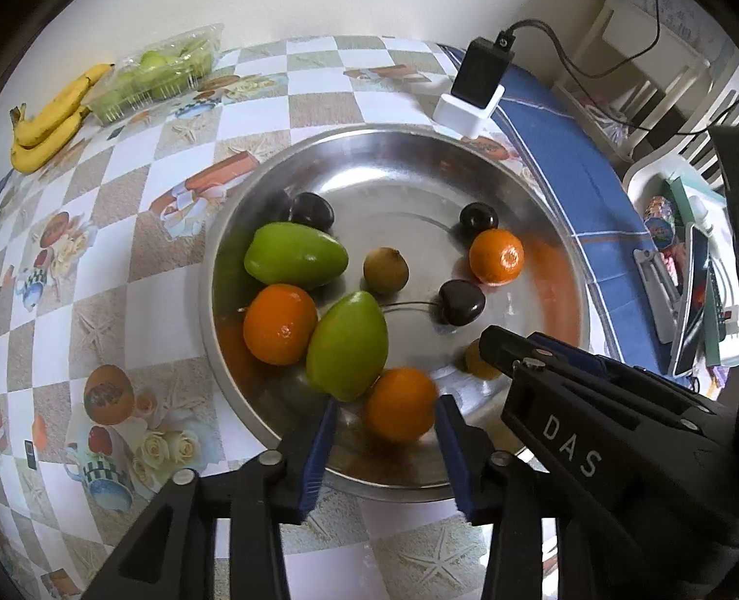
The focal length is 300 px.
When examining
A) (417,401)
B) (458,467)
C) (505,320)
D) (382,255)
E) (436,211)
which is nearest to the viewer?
(458,467)

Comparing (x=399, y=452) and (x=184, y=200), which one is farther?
(x=184, y=200)

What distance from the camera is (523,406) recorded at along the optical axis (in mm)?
69

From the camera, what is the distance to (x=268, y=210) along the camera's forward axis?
17.4cm

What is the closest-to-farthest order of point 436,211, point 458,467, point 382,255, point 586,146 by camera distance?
point 458,467 → point 382,255 → point 436,211 → point 586,146

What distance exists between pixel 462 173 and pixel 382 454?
7.89 inches

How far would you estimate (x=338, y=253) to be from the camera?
0.160 metres

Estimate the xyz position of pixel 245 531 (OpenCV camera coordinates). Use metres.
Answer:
(-0.027, 0.048, 0.045)

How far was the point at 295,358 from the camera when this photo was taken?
5.49 inches

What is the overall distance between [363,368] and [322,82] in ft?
0.980

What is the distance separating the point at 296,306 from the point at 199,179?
0.505 feet

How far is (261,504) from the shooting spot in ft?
0.176

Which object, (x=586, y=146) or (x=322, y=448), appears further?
(x=586, y=146)

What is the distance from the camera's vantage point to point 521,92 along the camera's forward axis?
329mm

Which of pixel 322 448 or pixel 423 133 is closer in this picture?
pixel 322 448

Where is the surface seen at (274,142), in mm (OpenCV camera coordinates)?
(-80, -133, 217)

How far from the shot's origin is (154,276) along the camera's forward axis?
0.545 feet

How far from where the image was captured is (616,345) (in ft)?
0.637

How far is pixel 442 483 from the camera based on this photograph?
11.7cm

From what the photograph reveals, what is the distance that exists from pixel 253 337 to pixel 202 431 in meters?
0.068

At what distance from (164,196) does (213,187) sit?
0.046 m

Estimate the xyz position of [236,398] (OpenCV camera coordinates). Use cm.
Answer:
(-6.0, 4.3, 11.9)

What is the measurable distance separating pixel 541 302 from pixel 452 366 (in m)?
0.084
